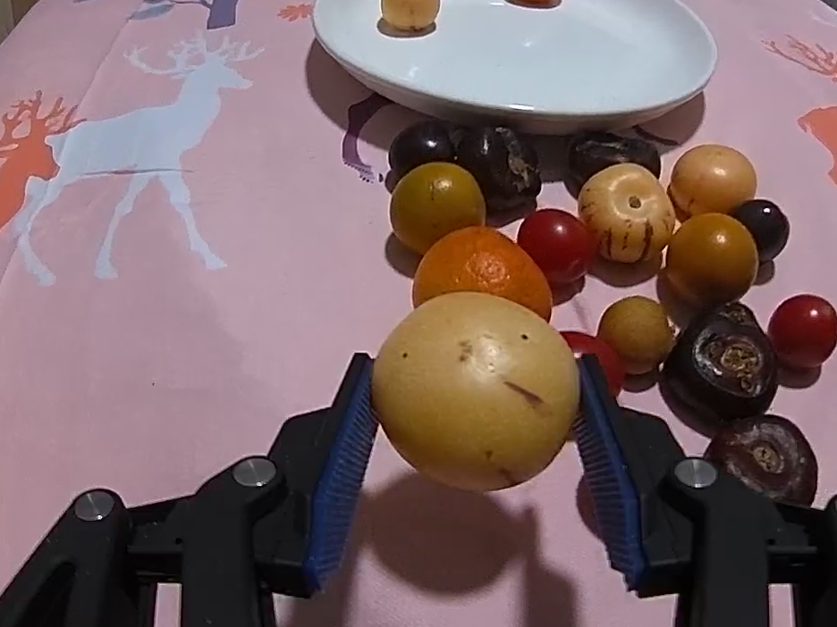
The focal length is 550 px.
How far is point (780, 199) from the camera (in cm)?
26.3
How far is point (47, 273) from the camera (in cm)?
19.4
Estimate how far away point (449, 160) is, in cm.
23.6
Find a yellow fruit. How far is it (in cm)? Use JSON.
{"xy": [477, 392], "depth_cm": 9.7}
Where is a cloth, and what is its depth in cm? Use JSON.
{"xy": [142, 361], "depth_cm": 17.3}
